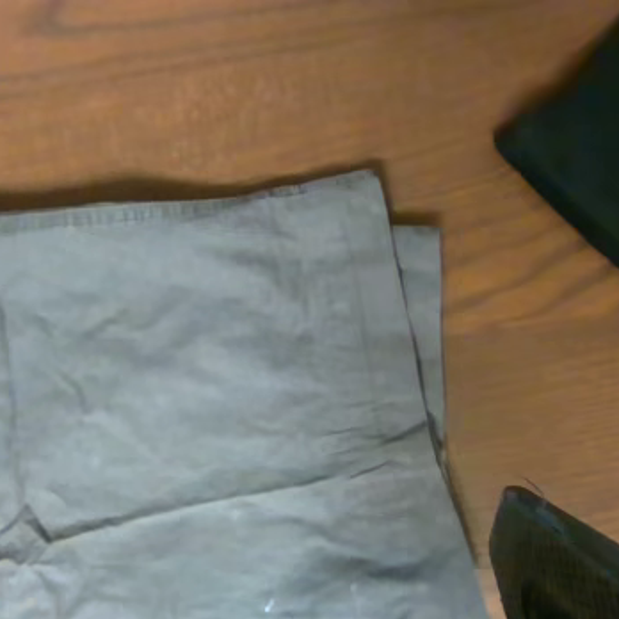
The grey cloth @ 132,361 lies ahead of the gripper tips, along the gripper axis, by 10.5 inches.
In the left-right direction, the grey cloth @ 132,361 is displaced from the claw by 2.7 inches left.
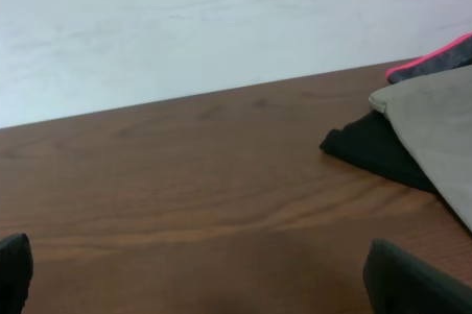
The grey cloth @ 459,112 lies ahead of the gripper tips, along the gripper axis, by 11.2 inches.
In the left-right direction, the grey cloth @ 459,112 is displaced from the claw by 11.4 inches right.
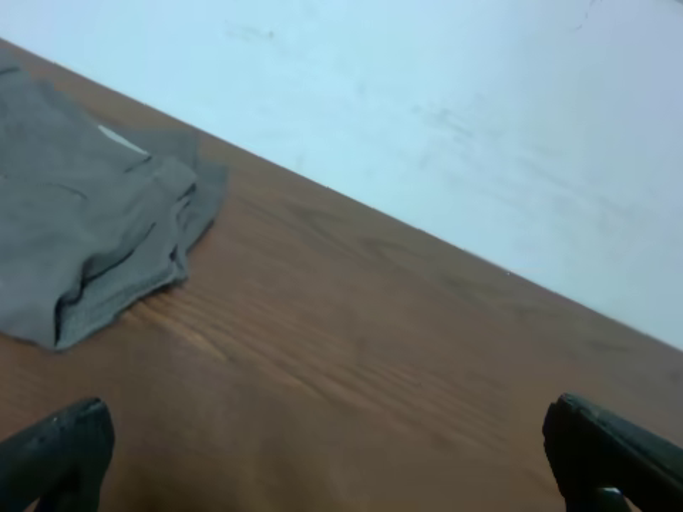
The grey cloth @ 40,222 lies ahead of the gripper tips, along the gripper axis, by 8.8 inches.
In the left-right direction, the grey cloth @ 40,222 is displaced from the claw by 7.8 inches left.
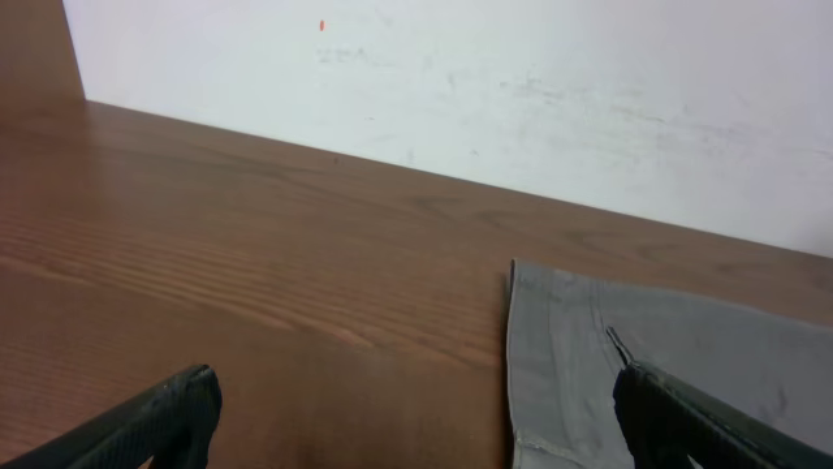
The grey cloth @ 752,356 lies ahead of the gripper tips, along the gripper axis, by 9.3 inches.
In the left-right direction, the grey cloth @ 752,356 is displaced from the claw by 12.5 inches right.
